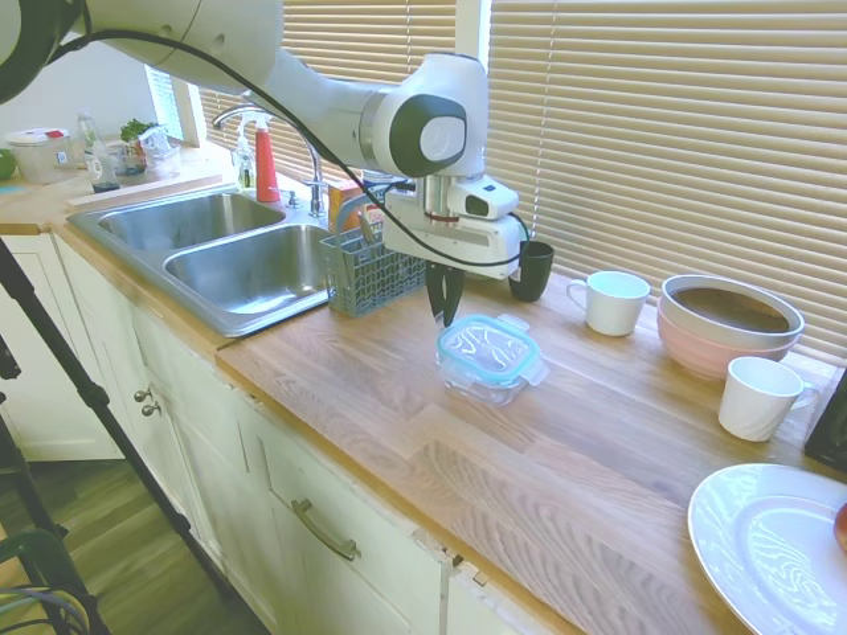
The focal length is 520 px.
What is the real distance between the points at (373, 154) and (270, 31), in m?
0.186
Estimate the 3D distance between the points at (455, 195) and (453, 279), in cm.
12.8
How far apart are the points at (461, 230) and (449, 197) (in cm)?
5.4
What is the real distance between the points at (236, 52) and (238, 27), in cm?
1.7
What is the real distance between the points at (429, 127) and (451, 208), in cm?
12.2
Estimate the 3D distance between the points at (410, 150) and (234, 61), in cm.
19.9
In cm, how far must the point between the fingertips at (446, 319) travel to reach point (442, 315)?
1.5
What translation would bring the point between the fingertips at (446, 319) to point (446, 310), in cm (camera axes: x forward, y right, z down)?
-2.1, -0.1, -1.3
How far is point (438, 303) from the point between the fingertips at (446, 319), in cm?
3.1
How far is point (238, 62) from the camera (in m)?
0.375
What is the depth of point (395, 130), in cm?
51.8
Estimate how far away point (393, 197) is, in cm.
72.1
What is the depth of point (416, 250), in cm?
71.5
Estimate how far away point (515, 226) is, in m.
0.636
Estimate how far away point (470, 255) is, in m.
0.666
